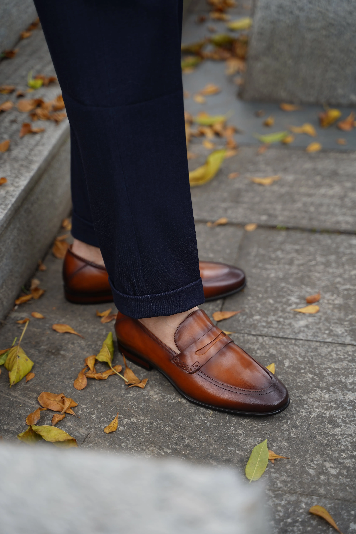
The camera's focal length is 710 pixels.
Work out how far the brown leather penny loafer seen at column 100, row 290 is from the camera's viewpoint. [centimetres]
Approx. 113.0 cm.

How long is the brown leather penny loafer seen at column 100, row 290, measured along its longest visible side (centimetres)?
Approx. 29.0 cm.

